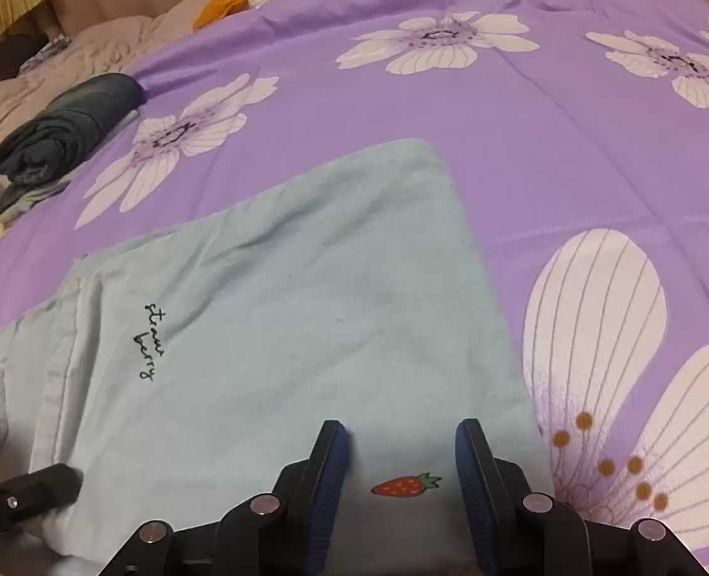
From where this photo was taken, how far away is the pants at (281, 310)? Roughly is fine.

about 15 centimetres

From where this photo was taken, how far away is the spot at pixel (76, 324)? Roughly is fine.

about 16 centimetres

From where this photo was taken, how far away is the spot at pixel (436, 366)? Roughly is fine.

about 12 centimetres

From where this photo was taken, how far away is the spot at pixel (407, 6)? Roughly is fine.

about 47 centimetres

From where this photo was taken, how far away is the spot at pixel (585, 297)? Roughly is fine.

about 13 centimetres

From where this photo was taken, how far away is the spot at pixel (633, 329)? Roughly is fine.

about 12 centimetres

